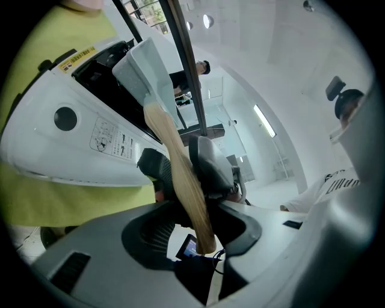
Operator: How far away from the viewer does the spot at pixel <186, 200> sit? Reply in plain English.
Robot: 0.07 m from the camera.
Operator: How far do you reckon the spot at pixel <253, 186> is from the spot at pixel <186, 200>? Reply in plain English.
Robot: That's roughly 3.47 m.
Operator: Estimate the camera's range to the spot at pixel <241, 116>. Reply in plain English.
Robot: I'd say 3.45 m.
Operator: If I'm looking through this camera, how far away is the spot at pixel <264, 138>? Reply in plain English.
Robot: Maybe 2.92 m.
Operator: As seen in the photo, which lies farther from the camera: the spot at pixel <218, 116> or the spot at pixel <253, 186>? Reply in plain English.
Robot: I think the spot at pixel <218, 116>.
Operator: depth from camera for the spot at pixel <232, 137>
Reply in plain English.
Robot: 3.36 m or so.
Operator: What distance is the spot at pixel <237, 74> from the camera at? Reply in plain English.
Robot: 1.72 m or so.
